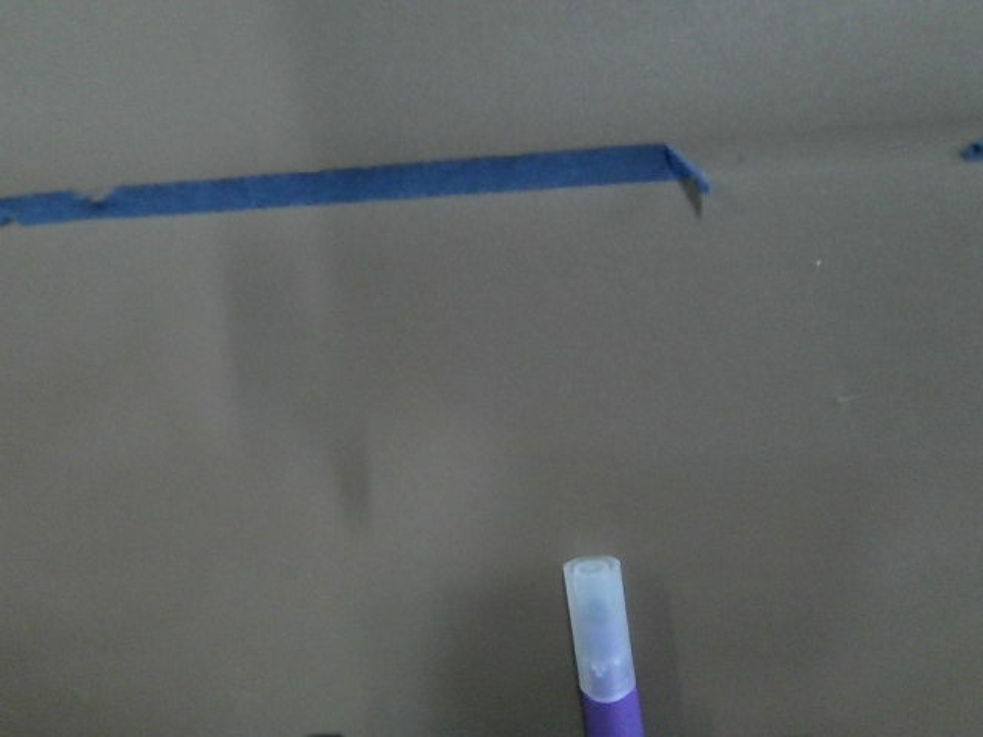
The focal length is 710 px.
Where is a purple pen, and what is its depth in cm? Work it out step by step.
Position in the image: (595, 591)
Endpoints: (574, 652), (629, 644)
Apparent span = √((629 − 574)² + (652 − 644)²) = 56 px
Real span ≈ 1.5 cm
Depth = focal length × real span / apparent span = 710 × 1.5 / 56 = 19.0 cm
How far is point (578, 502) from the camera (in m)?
0.204
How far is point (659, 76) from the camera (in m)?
0.187
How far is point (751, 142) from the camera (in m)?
0.184
